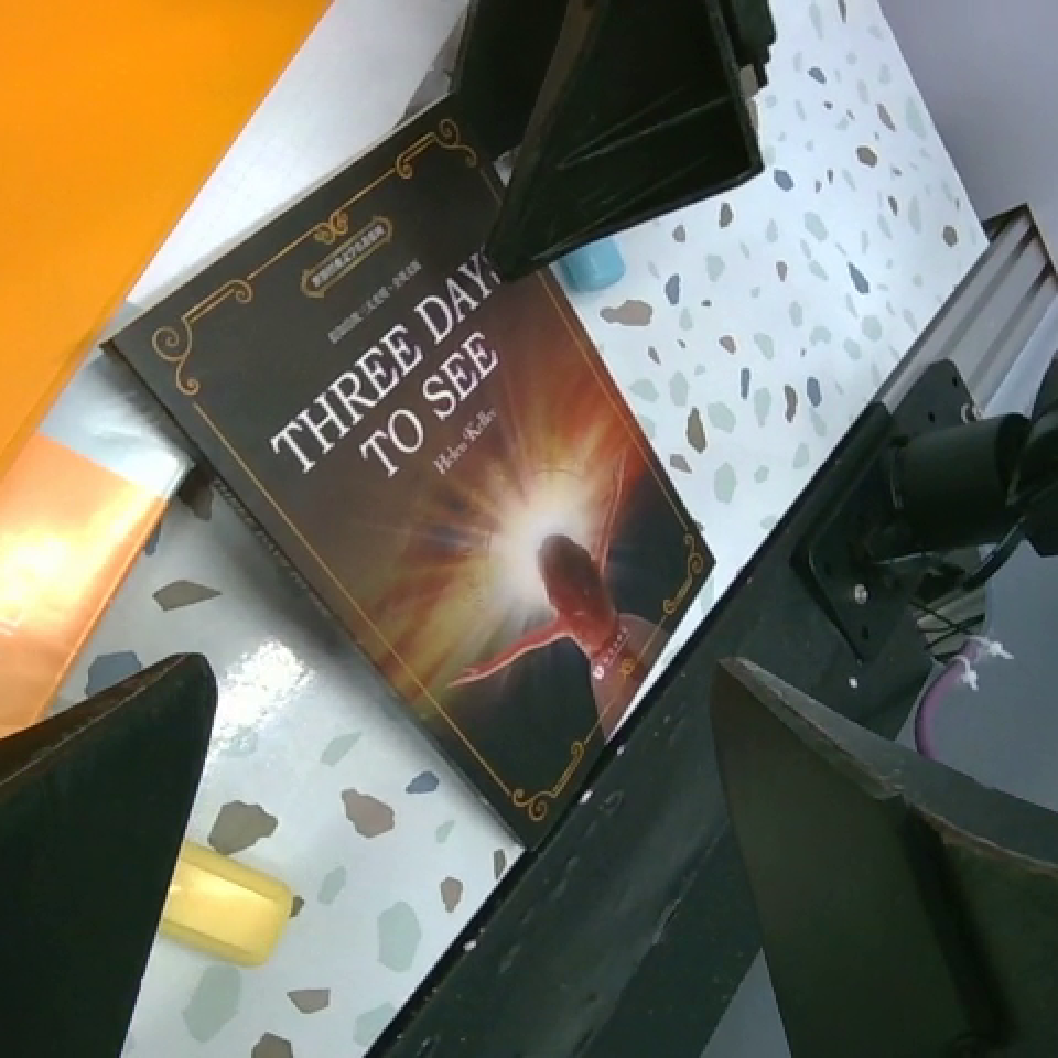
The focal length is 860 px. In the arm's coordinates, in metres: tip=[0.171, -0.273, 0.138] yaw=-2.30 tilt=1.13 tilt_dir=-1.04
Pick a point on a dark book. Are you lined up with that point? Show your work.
Dark book: pixel (413, 417)
Where the gripper would land if lowered vertically: (235, 689)
Offset right in the picture ~ 0.038 m
Offset up in the picture ~ 0.081 m
Picture right, in the arm's axes = (cos(yaw), sin(yaw)) = (cos(-2.30), sin(-2.30)) = (-0.666, -0.746)
Picture up, in the arm's axes = (-sin(yaw), cos(yaw)) = (0.746, -0.666)
Move = offset right * picture right + offset up * picture up = 0.038 * (-0.666, -0.746) + 0.081 * (0.746, -0.666) = (0.035, -0.082) m
Target = tip + move = (0.171, -0.273) + (0.035, -0.082) = (0.206, -0.355) m
Distance to move = sqrt(0.035**2 + (-0.082)**2) = 0.089 m
Lined up (within 0.02 m)? 0.089 >= 0.02, so no
